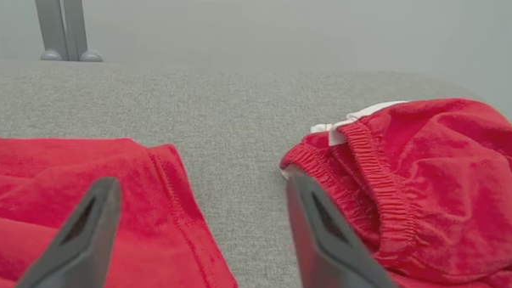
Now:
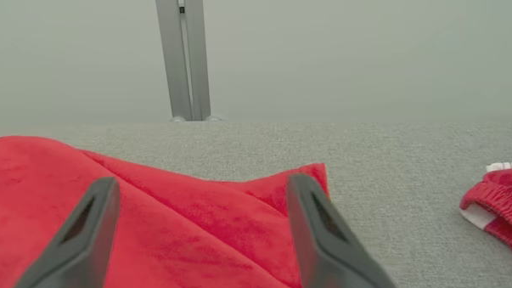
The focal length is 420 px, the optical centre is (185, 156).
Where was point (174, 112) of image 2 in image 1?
[46, 45]
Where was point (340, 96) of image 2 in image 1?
[217, 38]
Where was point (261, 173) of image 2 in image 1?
[102, 126]
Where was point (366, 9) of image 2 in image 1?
out of view
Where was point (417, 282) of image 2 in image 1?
[226, 241]
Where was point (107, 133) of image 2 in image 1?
out of view
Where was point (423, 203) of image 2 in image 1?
[251, 160]
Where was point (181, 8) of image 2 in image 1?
out of view
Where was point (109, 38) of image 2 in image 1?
out of view
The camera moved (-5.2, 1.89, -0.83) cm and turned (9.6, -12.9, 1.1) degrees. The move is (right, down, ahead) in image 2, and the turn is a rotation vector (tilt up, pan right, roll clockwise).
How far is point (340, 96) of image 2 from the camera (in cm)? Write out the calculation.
Match in image 1: (217, 38)
Lens distortion: small
With the camera's turn undone = (217, 38) rotated by (-9.6, 12.9, -1.1) degrees = (311, 107)
Parallax in x = 311 - 340 = -29 px
Pixels from centre = 311 - 185 = 126 px
Depth = (focal length * move right - pixels from centre * move ahead) / parallax = (420 * (-5.2) - 126 * (-0.83)) / (-29) = (-2184 - (-104.58)) / (-29) = -2079.42 / (-29) = 71.7 cm
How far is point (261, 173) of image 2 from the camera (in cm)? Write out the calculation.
Match in image 1: (102, 126)
Lens distortion: small
With the camera's turn undone = (102, 126) rotated by (-9.6, 12.9, -1.1) degrees = (198, 197)
Parallax in x = 198 - 261 = -63 px
Pixels from centre = 198 - 185 = 13 px
Depth = (focal length * move right - pixels from centre * move ahead) / parallax = (420 * (-5.2) - 13 * (-0.83)) / (-63) = (-2184 - (-10.79)) / (-63) = -2173.21 / (-63) = 34.5 cm
